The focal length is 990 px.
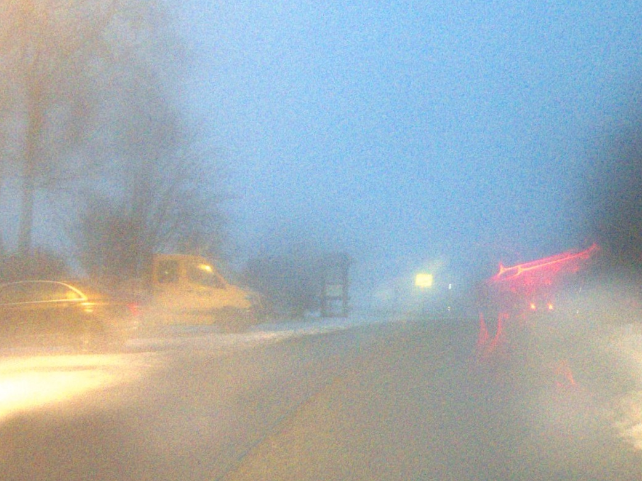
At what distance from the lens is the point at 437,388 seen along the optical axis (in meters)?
14.2

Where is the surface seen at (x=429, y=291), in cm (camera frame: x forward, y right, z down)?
(6316, 694, 312)

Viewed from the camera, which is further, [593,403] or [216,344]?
[216,344]

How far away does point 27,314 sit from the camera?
796 inches

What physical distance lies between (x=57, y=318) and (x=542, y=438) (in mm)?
12986

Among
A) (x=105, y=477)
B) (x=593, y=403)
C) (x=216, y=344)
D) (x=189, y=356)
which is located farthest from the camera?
(x=216, y=344)

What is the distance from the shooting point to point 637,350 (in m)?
19.2

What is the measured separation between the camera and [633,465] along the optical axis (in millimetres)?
8106

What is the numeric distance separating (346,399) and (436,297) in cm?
5087

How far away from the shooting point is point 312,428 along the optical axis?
10116 mm

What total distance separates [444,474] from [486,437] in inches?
67.6

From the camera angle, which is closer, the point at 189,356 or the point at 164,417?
the point at 164,417

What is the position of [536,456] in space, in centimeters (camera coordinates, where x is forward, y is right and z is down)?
(845, 186, 179)

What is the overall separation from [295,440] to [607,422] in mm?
3704

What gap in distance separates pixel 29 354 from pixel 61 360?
3196mm

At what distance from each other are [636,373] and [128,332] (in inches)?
398

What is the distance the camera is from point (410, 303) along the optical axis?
207 ft

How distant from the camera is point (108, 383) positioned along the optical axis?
13.8 m

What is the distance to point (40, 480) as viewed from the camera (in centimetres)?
750

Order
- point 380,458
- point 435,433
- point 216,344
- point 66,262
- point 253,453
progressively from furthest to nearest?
point 66,262, point 216,344, point 435,433, point 253,453, point 380,458

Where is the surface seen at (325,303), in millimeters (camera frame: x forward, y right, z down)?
(45428, 249, 2735)

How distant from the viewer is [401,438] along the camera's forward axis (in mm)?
9551

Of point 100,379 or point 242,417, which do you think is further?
point 100,379
